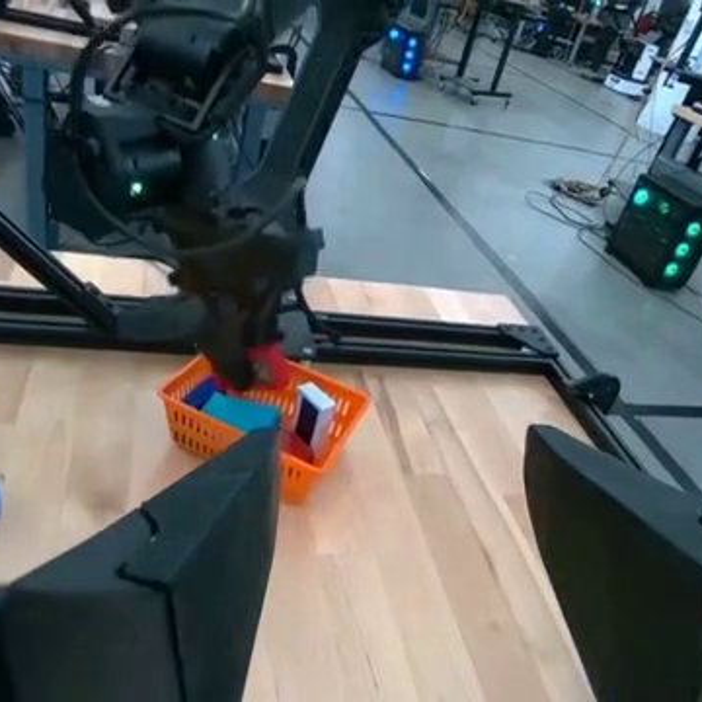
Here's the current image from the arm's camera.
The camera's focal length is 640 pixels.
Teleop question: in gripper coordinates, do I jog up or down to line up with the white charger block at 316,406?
Down.
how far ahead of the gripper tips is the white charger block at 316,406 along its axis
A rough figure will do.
38 cm.
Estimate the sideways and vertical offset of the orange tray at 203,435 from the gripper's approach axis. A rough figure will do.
Left: 13 cm, down: 19 cm.
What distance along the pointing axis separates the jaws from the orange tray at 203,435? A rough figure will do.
36 cm.
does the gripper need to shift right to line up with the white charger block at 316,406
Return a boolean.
False
